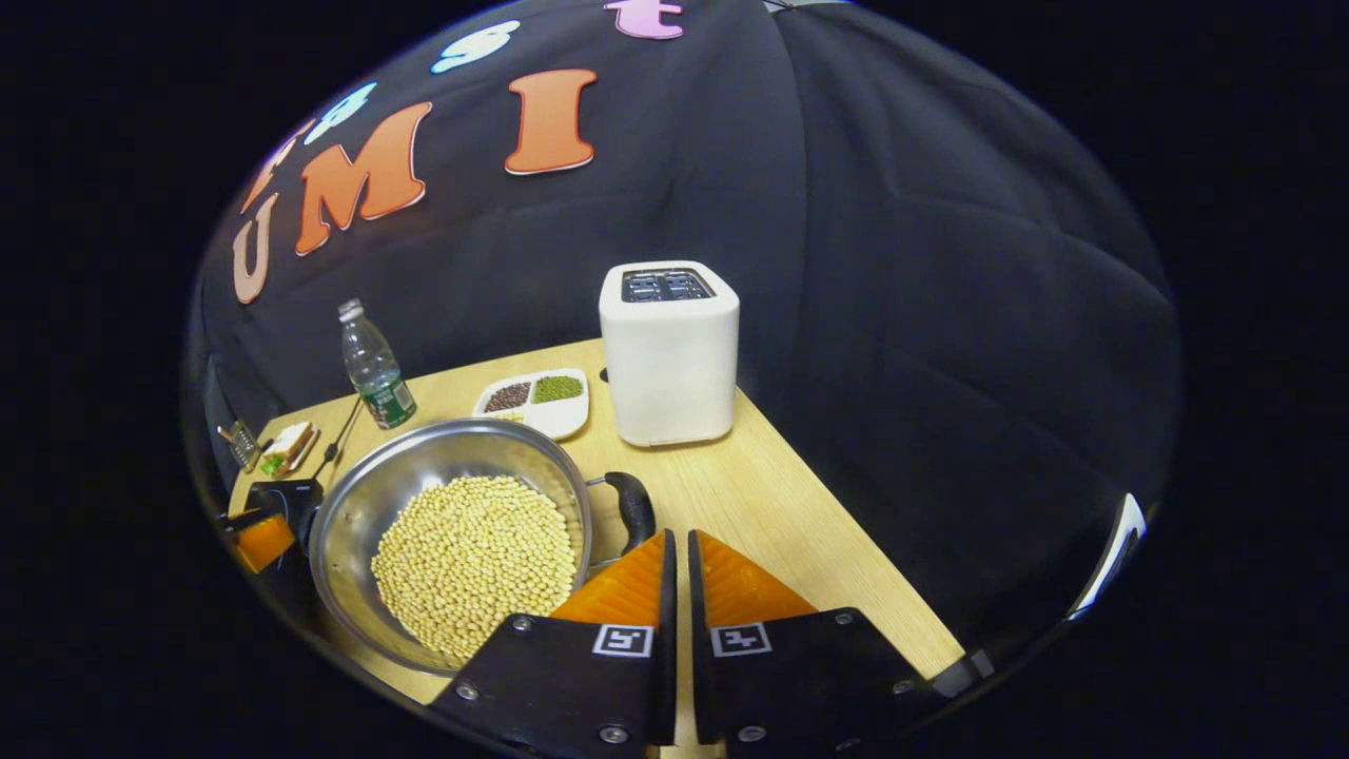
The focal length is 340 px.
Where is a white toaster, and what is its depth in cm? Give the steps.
Location: (667, 302)
Endpoints: (606, 358), (737, 344)
Size in pixels = √((737 - 606)² + (358 - 344)²) = 132 px
Actual size ≈ 11.1 cm
Distance from the camera = focal length × actual size / size in pixels = 340 × 11.1 / 132 = 28.6 cm
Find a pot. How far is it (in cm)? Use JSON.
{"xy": [443, 451], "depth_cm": 26.3}
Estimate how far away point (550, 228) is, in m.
0.52
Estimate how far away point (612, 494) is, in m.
0.28
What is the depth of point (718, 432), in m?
0.32
